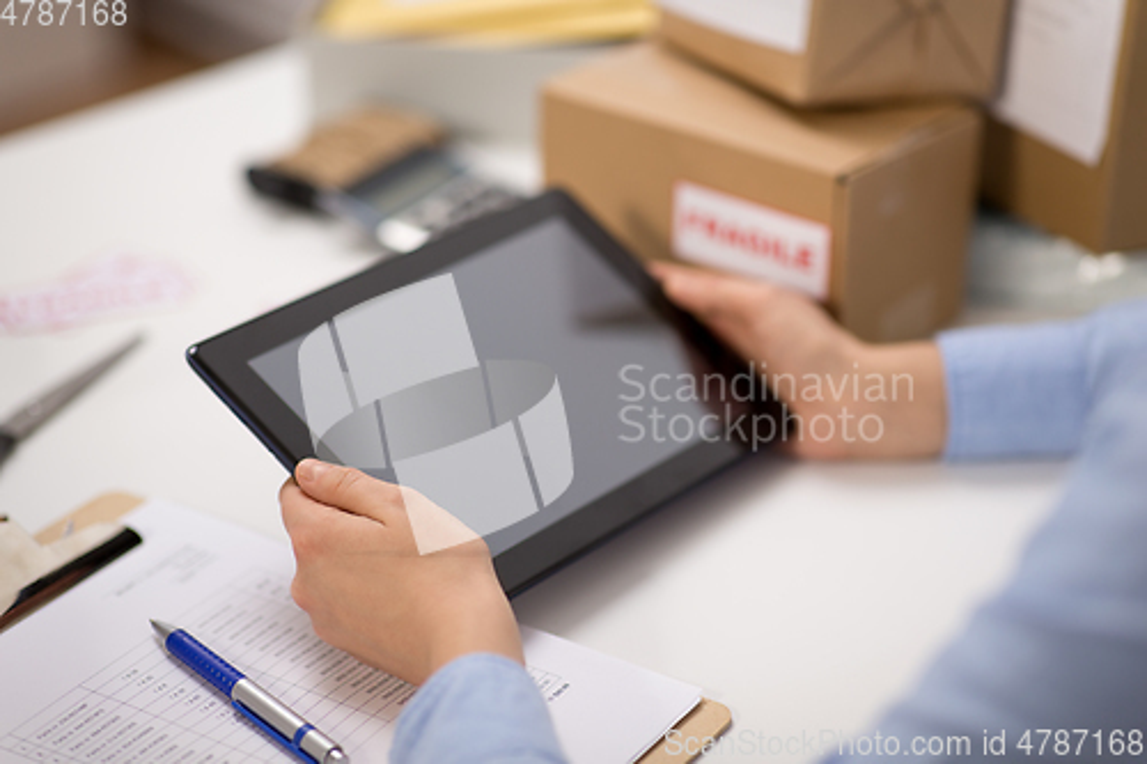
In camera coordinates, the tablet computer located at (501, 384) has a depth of 0.794 m.
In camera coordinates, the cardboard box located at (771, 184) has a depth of 0.915 m.
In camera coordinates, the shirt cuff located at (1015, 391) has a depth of 0.860 m.
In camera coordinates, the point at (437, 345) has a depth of 0.790 m.
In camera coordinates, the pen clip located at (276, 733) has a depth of 0.698 m.
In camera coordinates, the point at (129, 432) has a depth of 0.909 m.
